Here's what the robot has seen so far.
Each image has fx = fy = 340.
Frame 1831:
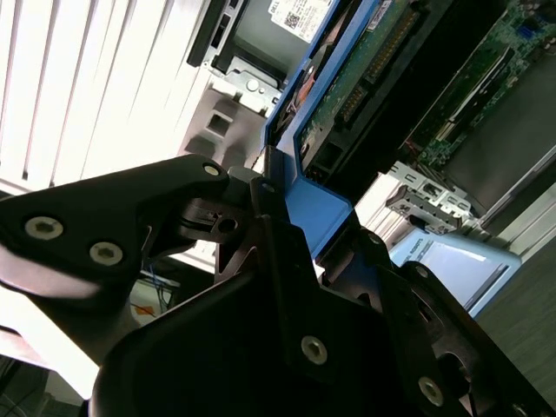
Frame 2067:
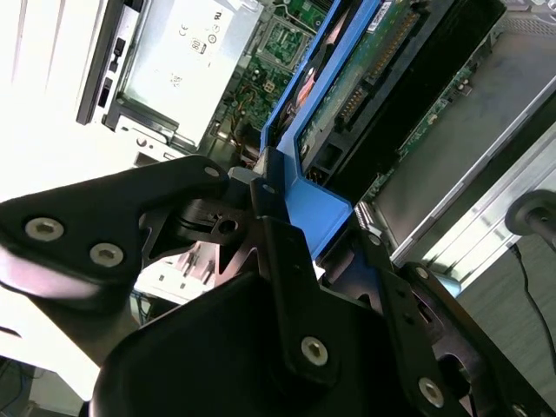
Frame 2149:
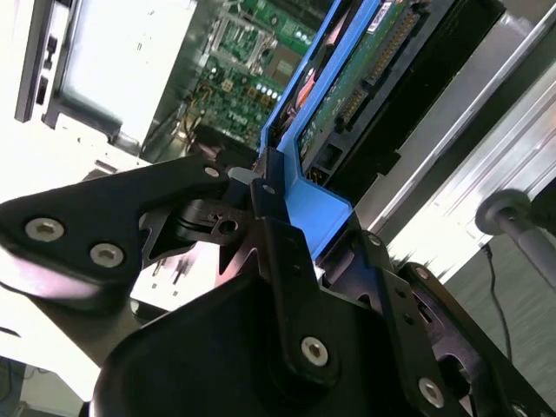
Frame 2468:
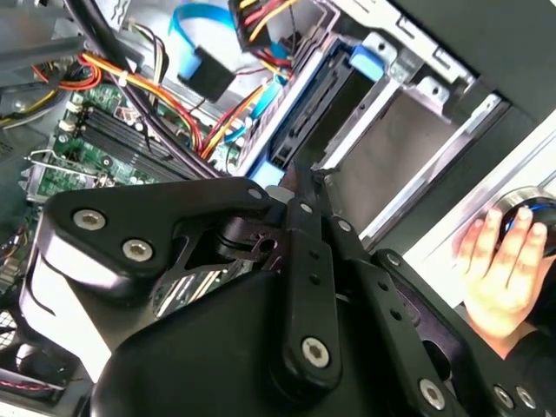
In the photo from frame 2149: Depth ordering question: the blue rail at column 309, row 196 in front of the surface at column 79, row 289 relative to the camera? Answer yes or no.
No.
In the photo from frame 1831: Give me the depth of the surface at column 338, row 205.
0.130 m.
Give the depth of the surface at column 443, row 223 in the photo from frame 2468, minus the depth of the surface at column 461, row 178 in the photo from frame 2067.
0.069 m.
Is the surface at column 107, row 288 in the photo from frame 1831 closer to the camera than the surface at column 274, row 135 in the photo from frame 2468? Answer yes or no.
Yes.
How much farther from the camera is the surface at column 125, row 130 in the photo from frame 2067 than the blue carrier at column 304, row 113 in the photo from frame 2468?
0.114 m.
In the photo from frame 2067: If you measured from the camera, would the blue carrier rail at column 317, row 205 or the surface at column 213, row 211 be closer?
The surface at column 213, row 211.
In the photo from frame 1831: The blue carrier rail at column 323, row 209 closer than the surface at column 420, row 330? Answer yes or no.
No.
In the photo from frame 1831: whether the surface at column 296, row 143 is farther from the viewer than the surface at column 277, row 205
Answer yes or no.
Yes.
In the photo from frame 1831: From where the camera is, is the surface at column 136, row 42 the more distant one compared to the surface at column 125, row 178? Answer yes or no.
Yes.
